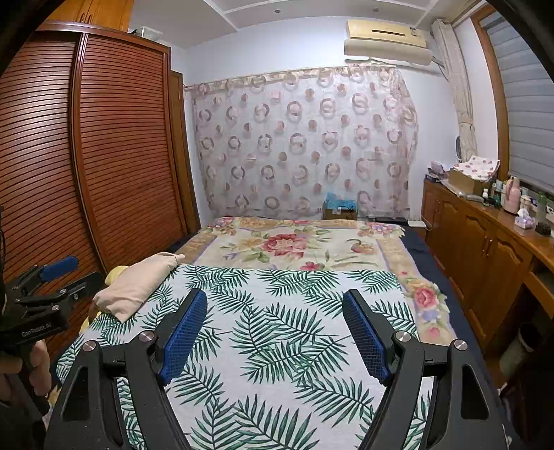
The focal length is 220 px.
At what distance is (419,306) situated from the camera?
0.654 meters

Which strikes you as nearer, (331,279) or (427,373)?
(427,373)

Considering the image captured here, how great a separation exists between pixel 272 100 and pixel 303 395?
220.5 centimetres

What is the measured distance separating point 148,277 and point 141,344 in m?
0.433

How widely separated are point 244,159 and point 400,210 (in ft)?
5.520

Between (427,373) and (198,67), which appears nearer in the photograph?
(427,373)

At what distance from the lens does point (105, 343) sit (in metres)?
0.246

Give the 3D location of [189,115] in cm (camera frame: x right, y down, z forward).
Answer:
(-94.8, -121.1, 205.0)

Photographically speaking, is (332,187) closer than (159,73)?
No

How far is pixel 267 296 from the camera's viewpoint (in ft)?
1.234

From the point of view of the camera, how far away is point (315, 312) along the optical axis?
326 mm

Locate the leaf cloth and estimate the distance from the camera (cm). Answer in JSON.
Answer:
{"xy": [276, 341], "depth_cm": 27.6}

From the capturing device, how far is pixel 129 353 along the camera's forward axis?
5.5cm

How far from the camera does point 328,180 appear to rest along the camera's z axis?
81.58 inches

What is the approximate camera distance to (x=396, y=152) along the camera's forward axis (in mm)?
1809

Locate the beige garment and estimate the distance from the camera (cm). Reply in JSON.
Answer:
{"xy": [138, 287], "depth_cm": 38.6}

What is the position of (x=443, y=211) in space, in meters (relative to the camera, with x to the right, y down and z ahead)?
(1.444, -0.139, 1.490)

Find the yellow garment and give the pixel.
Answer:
(115, 273)

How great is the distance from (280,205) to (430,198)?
1.540 meters

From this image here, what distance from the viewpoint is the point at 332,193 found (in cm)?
210.4
